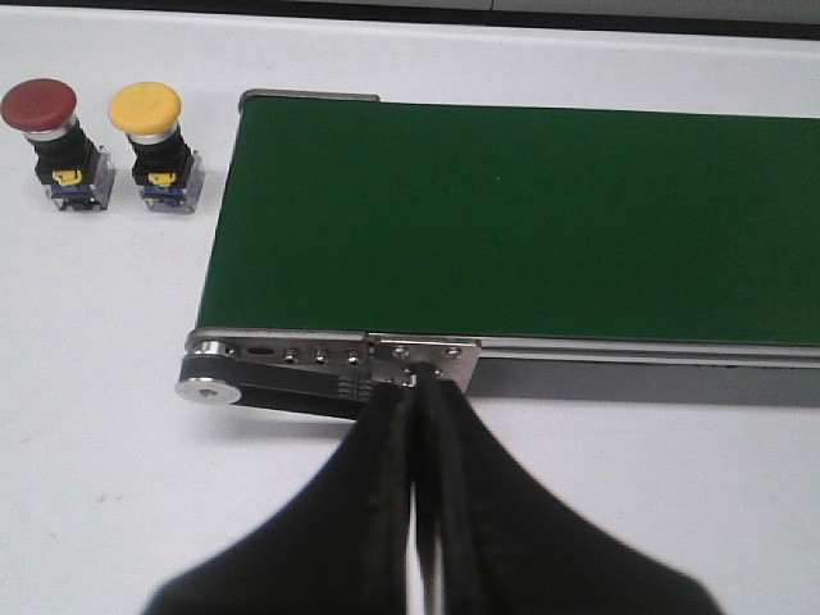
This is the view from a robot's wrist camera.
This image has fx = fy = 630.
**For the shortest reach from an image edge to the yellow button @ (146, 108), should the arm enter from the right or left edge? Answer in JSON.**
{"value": "left"}

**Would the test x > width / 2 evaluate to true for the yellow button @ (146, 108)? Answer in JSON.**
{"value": "no"}

